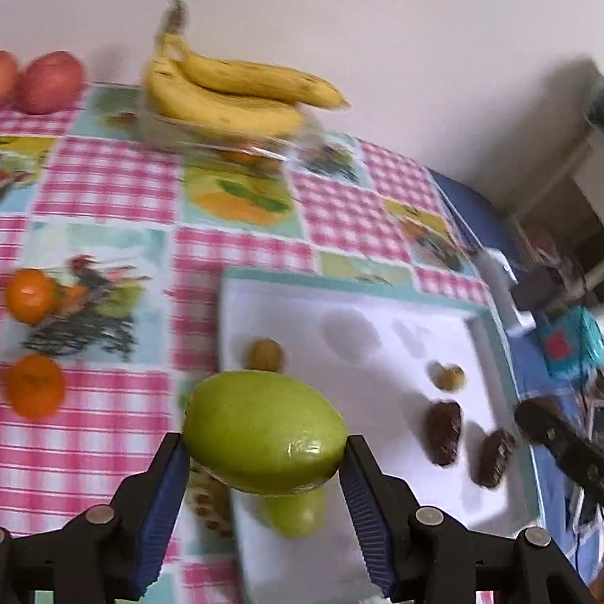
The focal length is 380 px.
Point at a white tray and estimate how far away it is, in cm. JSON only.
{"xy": [377, 302], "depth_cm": 32.3}
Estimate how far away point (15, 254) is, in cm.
23.9
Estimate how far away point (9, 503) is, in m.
0.173
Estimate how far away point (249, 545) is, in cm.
21.0
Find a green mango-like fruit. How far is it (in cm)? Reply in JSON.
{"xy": [265, 432], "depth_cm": 9.8}
